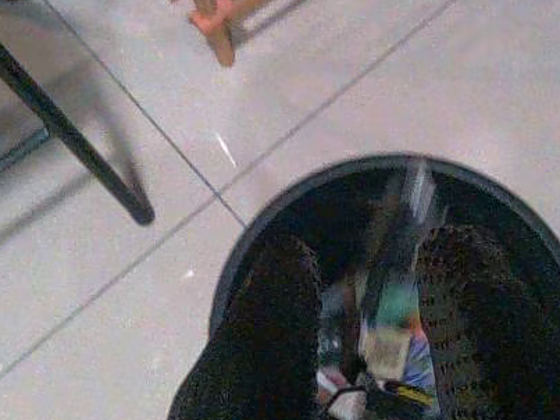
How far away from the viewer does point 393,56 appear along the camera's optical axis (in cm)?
71.9

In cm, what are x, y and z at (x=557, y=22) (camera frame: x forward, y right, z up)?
(70.5, 36.0, 24.3)

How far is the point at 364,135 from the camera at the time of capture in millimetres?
691

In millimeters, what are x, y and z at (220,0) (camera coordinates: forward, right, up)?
(665, -69, 243)

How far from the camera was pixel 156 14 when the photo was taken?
0.777 m

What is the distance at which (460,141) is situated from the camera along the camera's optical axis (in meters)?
0.673

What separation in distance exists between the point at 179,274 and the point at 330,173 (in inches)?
12.18

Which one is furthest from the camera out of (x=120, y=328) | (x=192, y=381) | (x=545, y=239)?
(x=120, y=328)

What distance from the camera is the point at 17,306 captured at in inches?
26.73

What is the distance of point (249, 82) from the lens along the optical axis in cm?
72.9

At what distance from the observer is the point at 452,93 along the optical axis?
27.30 inches

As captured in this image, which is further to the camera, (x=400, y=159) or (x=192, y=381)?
(x=400, y=159)

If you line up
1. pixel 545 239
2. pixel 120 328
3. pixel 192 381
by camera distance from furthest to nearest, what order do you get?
pixel 120 328 → pixel 545 239 → pixel 192 381

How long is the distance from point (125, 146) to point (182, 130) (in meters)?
0.073

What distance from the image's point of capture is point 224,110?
72.2 cm

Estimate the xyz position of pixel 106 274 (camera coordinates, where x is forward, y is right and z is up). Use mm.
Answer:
(673, -201, -76)

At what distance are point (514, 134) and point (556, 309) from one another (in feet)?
1.062

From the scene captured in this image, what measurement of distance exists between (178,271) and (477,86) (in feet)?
1.412

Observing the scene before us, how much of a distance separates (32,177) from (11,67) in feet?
0.822

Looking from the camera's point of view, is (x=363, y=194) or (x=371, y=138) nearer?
(x=363, y=194)

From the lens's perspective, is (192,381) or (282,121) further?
(282,121)

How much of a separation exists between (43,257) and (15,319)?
76 mm

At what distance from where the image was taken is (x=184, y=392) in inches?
2.86
